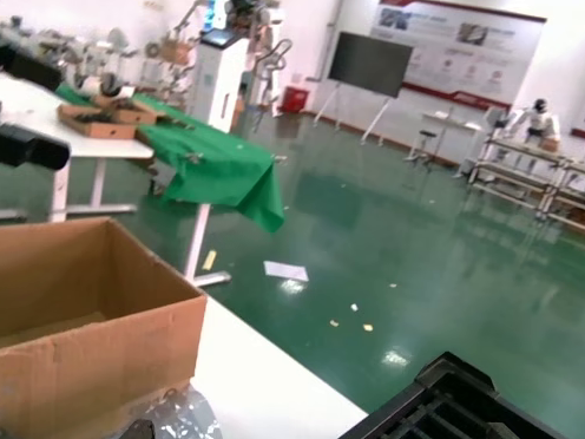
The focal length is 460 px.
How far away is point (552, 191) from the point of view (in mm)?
5651

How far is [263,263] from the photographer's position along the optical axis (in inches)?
108.69

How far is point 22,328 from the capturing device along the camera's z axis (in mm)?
641

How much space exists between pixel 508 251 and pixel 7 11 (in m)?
5.767

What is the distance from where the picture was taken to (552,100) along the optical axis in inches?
235.17

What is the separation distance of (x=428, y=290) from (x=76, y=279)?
8.674 feet

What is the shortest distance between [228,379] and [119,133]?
1341 mm

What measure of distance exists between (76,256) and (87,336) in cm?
25.7

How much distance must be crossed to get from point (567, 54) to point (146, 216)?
5635mm

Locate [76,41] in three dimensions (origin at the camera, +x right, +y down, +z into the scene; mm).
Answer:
(-2530, -2074, 5430)

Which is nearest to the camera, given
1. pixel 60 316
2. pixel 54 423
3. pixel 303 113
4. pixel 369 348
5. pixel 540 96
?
pixel 54 423

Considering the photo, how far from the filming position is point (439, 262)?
353.9 centimetres

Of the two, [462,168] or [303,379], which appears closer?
[303,379]

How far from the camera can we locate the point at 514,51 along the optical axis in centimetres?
612.2

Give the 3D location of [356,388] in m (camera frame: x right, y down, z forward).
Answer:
(0.268, 0.707, 1.901)

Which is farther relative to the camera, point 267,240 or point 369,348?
point 267,240

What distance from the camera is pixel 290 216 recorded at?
365.9cm

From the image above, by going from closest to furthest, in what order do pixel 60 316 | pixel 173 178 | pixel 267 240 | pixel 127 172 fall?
pixel 60 316
pixel 173 178
pixel 267 240
pixel 127 172

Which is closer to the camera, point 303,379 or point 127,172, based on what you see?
point 303,379

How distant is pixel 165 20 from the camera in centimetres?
632.6

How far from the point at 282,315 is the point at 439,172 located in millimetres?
5233

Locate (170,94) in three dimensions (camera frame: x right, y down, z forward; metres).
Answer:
(-1.653, -1.681, 6.308)

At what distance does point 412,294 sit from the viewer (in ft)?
9.483
